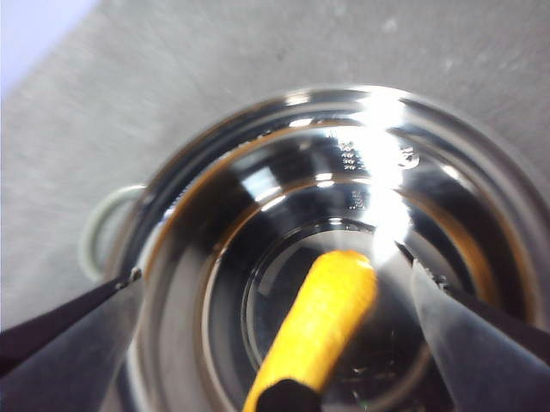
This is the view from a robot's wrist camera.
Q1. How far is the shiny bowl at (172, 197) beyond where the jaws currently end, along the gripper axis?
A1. 10.8 centimeters.

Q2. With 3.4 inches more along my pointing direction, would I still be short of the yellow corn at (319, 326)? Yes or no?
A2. No.

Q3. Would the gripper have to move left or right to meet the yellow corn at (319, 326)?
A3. Right.

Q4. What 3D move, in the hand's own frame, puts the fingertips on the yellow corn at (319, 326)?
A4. 2.2 centimeters right, 7.4 centimeters down, 6.8 centimeters forward.

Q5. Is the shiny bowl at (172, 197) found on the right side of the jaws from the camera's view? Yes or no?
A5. No.

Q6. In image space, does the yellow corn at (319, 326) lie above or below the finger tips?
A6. Below.

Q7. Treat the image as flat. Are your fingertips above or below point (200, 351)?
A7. Above.

